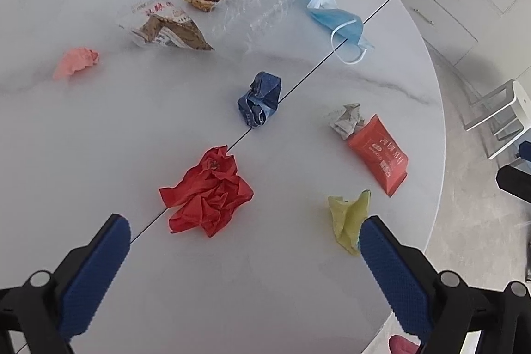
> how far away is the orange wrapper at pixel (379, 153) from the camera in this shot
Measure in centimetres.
Approximately 28.0 cm.
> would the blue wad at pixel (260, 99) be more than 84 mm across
no
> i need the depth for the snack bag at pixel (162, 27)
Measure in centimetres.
Roughly 27.1 cm from the viewpoint.
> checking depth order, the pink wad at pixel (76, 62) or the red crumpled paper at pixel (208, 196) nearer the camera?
Pretty sure it's the red crumpled paper.
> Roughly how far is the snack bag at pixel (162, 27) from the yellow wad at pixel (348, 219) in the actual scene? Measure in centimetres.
It comes to 26.5 cm.
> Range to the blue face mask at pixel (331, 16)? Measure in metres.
Depth: 0.353 m.
